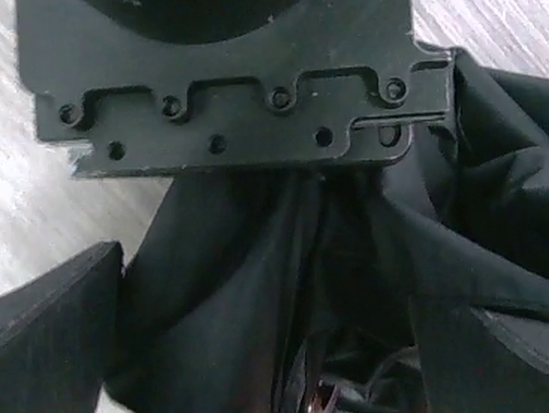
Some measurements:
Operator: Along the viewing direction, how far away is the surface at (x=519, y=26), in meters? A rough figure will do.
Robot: 0.25 m
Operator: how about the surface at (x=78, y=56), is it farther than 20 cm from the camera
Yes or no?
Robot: no
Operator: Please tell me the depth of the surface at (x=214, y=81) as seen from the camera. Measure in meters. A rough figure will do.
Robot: 0.10 m
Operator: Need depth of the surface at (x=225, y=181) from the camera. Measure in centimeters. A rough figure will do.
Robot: 13 cm
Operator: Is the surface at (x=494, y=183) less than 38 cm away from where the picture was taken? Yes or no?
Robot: yes
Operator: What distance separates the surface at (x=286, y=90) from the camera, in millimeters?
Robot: 104 mm
